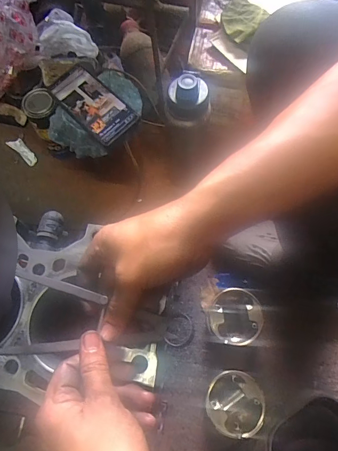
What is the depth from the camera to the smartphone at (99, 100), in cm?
56.9
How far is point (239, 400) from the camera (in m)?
0.511
